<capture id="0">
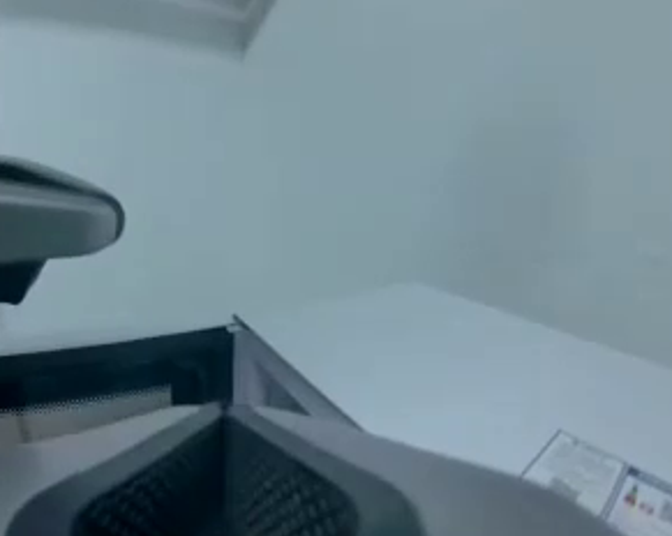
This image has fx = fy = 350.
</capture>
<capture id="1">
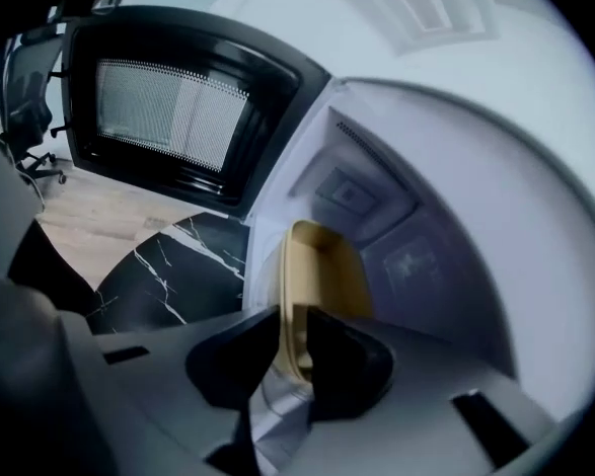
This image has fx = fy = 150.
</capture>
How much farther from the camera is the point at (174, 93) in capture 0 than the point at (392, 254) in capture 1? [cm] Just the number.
73.3
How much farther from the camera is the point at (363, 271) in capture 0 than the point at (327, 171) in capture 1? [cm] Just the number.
80.4
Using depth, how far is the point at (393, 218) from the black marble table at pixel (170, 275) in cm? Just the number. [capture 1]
39.1
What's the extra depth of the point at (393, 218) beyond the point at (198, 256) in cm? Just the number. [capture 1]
8.4
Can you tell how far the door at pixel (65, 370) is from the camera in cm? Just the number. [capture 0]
22.4
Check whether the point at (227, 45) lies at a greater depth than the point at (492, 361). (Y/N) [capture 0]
Y.
